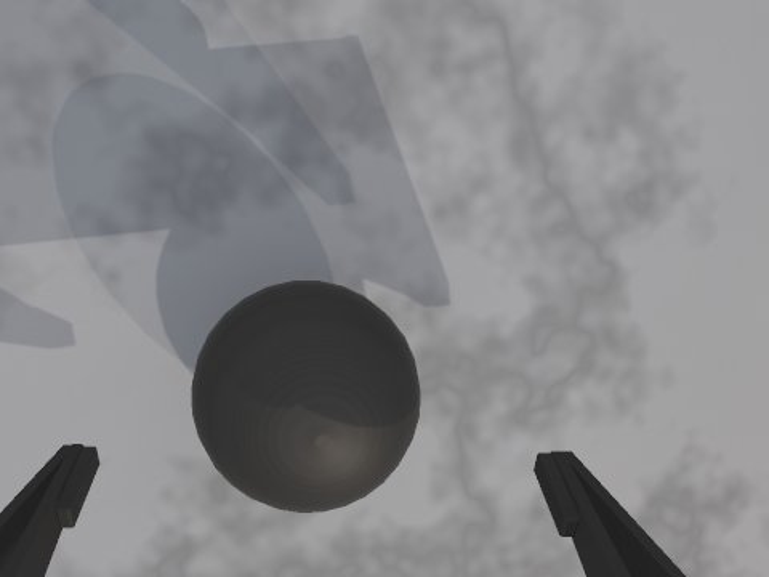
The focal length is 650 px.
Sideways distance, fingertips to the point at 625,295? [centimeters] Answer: Should be 7.1 cm to the right.
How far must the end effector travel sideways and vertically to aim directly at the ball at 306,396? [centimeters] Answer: The offset is 0.1 cm to the left and 1.7 cm up.
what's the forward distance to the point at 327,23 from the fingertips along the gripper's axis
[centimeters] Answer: Still 5.5 cm.
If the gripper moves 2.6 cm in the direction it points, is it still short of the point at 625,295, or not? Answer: Yes.
